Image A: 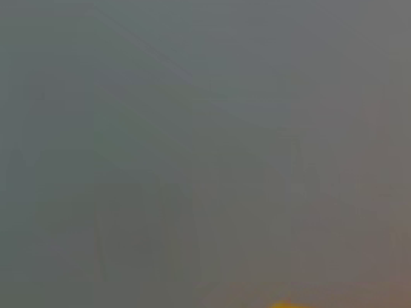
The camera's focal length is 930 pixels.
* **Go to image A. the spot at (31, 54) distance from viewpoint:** 458mm
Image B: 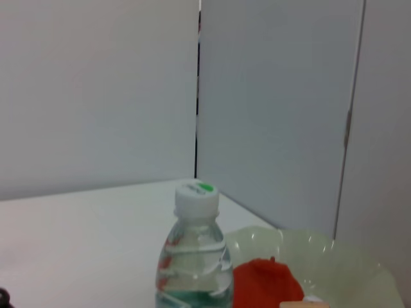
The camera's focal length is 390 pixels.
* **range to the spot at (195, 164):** 878mm
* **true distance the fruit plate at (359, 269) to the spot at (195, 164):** 500mm
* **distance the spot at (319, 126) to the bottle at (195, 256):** 318mm
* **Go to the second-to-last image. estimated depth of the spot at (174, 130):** 431mm
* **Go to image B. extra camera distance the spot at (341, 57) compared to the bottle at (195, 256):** 207mm
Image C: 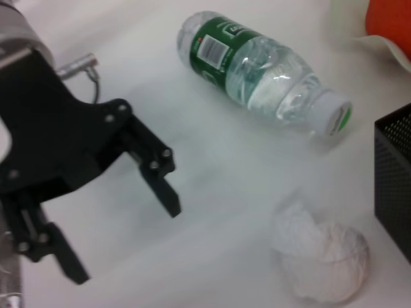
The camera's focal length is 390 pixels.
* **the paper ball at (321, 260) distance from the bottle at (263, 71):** 147mm
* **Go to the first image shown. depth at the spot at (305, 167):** 406mm
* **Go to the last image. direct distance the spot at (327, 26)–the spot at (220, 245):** 236mm
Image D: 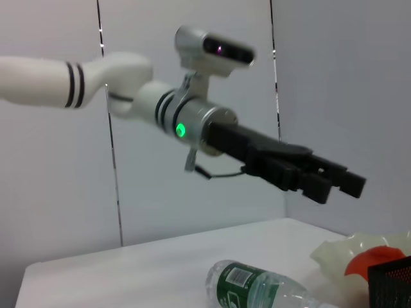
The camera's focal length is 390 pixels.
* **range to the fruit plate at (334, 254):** 553mm
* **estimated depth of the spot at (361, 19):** 687mm
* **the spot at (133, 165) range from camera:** 856mm
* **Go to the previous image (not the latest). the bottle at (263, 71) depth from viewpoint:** 306mm
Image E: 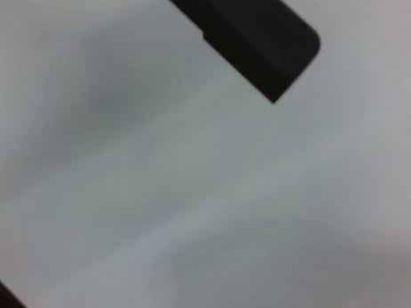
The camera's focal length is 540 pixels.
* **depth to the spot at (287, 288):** 189mm
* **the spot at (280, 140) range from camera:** 198mm
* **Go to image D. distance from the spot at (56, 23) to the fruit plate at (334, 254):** 670mm
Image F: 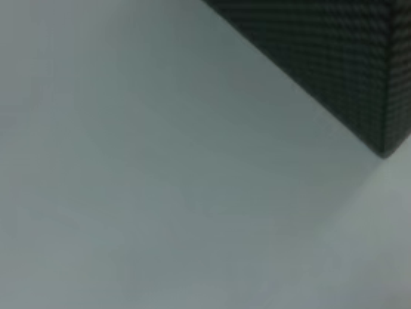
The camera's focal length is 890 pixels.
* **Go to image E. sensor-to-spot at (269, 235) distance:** 193mm
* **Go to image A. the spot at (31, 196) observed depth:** 485mm
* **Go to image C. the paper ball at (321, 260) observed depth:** 262mm
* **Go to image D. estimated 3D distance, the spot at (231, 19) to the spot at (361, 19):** 319mm
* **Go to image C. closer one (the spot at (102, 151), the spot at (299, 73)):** the spot at (102, 151)
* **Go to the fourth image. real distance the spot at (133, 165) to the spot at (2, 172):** 256mm
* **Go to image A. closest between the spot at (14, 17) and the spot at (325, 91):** the spot at (325, 91)
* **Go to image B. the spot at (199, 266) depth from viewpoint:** 280mm
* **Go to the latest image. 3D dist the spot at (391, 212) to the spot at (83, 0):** 89mm
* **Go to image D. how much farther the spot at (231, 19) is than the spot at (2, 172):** 137mm
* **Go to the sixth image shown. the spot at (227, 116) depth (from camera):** 207mm
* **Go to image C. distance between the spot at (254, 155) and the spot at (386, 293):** 139mm
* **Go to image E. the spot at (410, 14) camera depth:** 200mm
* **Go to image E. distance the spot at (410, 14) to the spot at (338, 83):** 36mm
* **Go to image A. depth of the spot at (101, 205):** 465mm
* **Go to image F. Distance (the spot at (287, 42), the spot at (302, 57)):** 4mm
